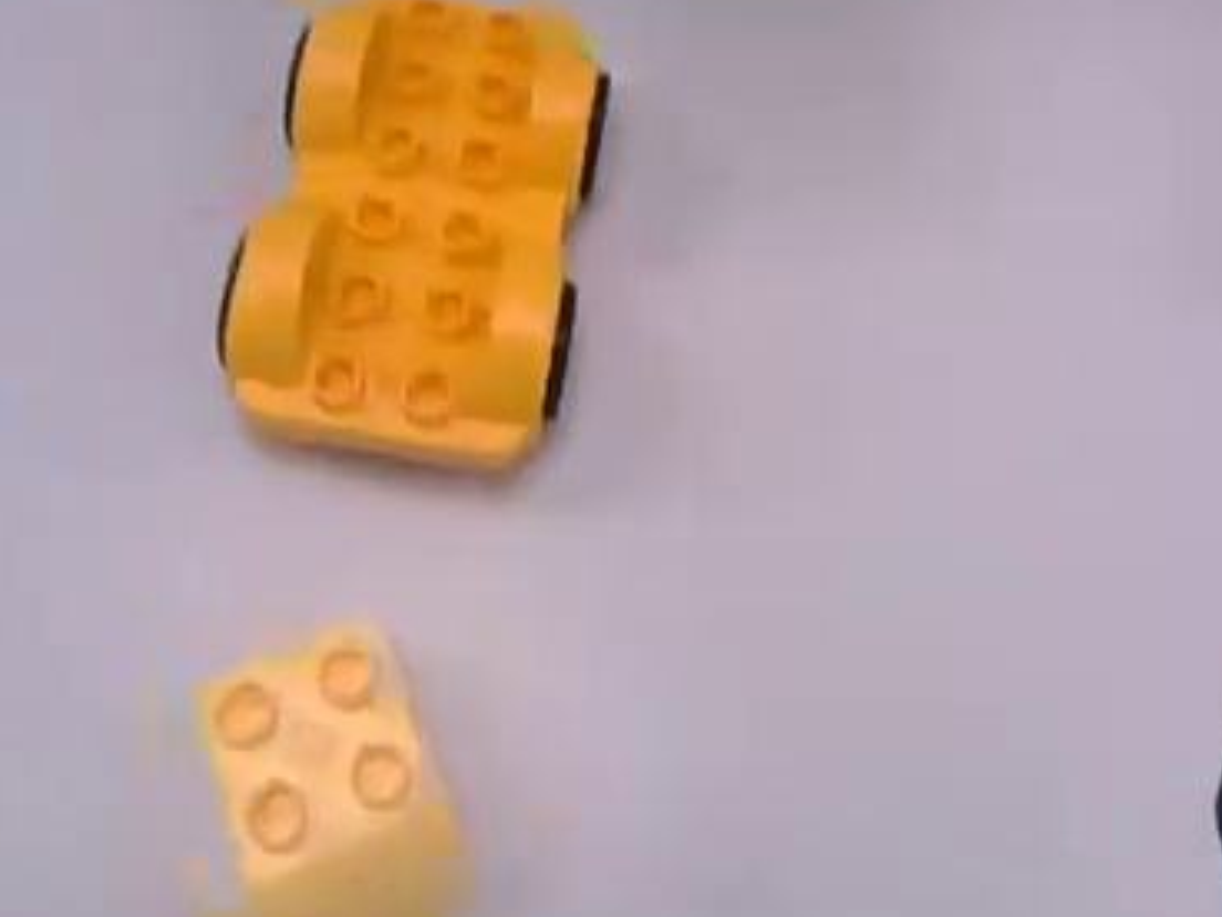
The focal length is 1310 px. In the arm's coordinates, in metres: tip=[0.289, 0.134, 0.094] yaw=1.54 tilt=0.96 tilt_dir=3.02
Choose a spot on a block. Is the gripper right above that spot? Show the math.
Block: at (333, 809)
Spot straight below the gripper: (495, 891)
Offset right in the picture ≈ -0.026 m
Offset up in the picture ≈ 0.010 m
Picture right, in the arm's axes = (cos(yaw), sin(yaw)) = (cos(1.54), sin(1.54)) = (0.031, 1.000)
Picture up, in the arm's axes = (-sin(yaw), cos(yaw)) = (-1.000, 0.031)
Move = offset right * picture right + offset up * picture up = -0.026 * (0.031, 1.000) + 0.010 * (-1.000, 0.031) = (-0.011, -0.026) m
Goal = tip + move = (0.289, 0.134) + (-0.011, -0.026) = (0.278, 0.108) m
Distance to move = sqrt((-0.011)^2 + (-0.026)^2) = 0.028 m
Lined up (within 0.02 m)? 0.028 >= 0.02, so no
